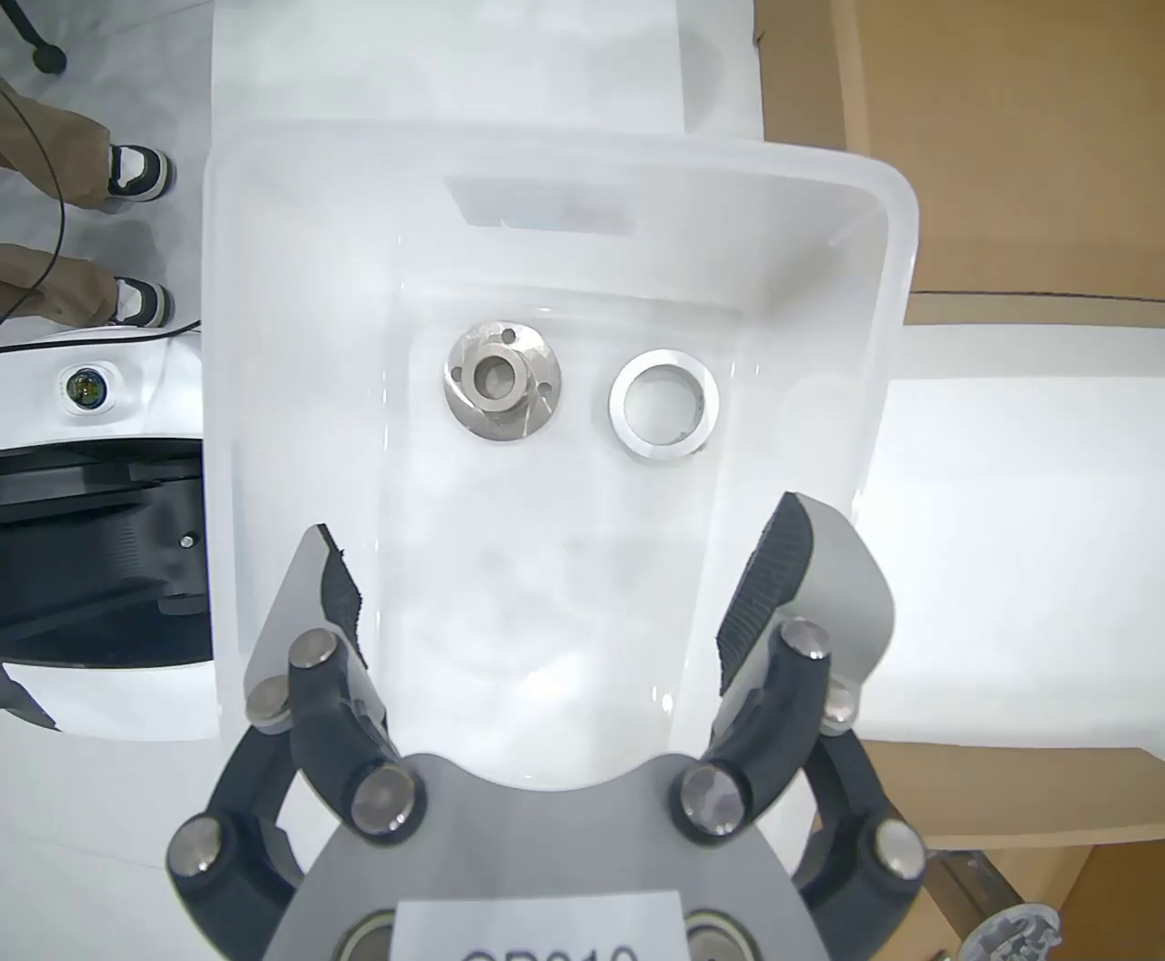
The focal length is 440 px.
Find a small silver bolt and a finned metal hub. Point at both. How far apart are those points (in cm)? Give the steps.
Small silver bolt: at (196, 845), depth ≈ 5.9 cm
Finned metal hub: at (503, 379), depth ≈ 21.0 cm
Gap in the image plane ≈ 10.5 cm
Depth gap = 21.0 − 5.9 = 15.1 cm
Distance = √(gap in the image plane² + depth gap²) = √(10.5² + 15.1²) = 18.4 cm
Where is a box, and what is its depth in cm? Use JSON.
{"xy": [997, 115], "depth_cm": 18.2}
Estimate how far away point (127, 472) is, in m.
0.60
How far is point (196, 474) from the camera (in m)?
0.61
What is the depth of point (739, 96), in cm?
19.3
